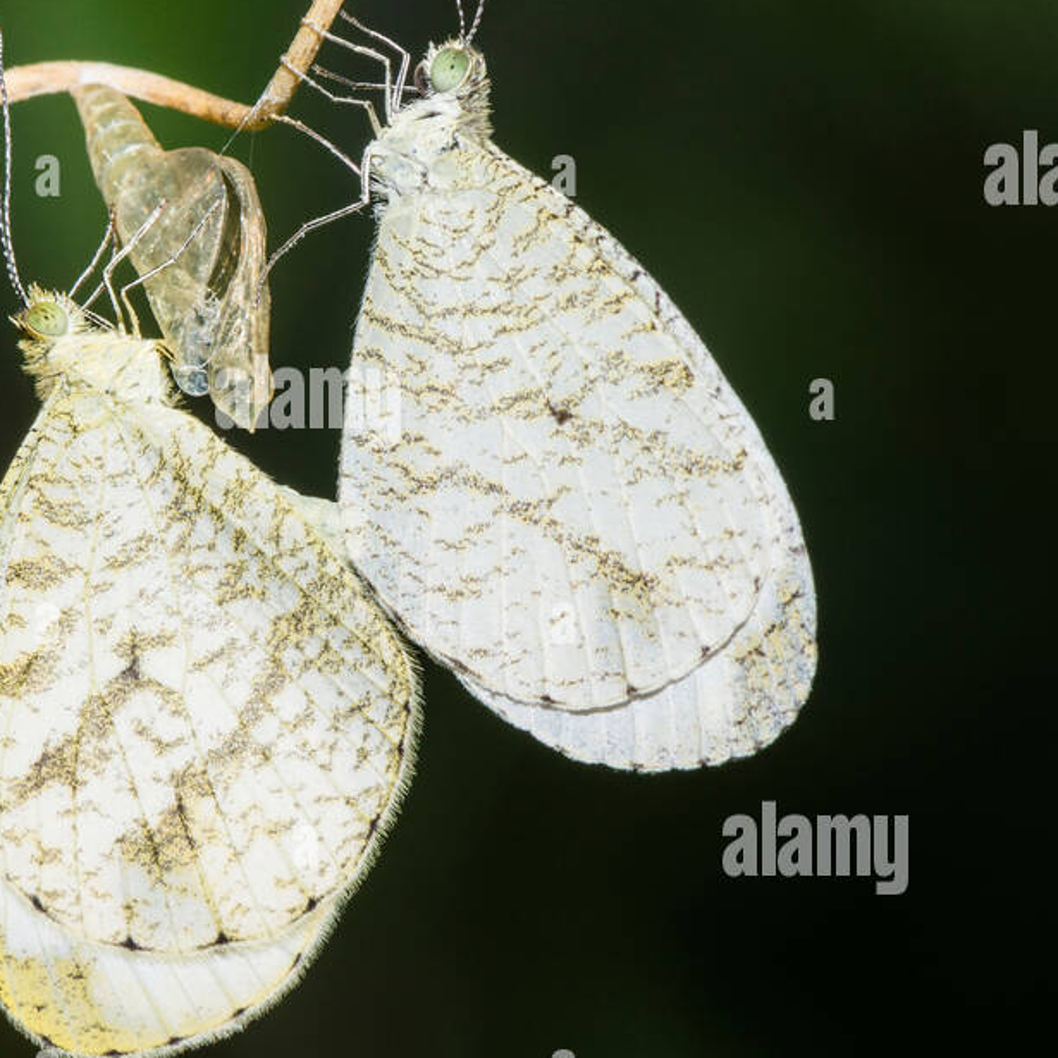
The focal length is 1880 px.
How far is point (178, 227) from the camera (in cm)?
5.9
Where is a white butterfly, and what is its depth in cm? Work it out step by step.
Position in the image: (157, 716)
Opposite edges: (2, 193), (171, 1051)
Span in the image = √((171 − 2)² + (1051 − 193)²) = 874 px
Actual span ≈ 3.1 cm
Depth = focal length × actual span / span in the image = 1880 × 3.1 / 874 = 6.7 cm
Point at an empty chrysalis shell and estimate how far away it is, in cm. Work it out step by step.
Position in the image: (190, 252)
Opposite edges: (114, 90), (257, 422)
Span in the image = √((257 − 114)² + (422 − 90)²) = 361 px
Actual span ≈ 1.1 cm
Depth = focal length × actual span / span in the image = 1880 × 1.1 / 361 = 5.7 cm
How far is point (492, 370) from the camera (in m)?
0.067
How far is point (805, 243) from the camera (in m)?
0.080
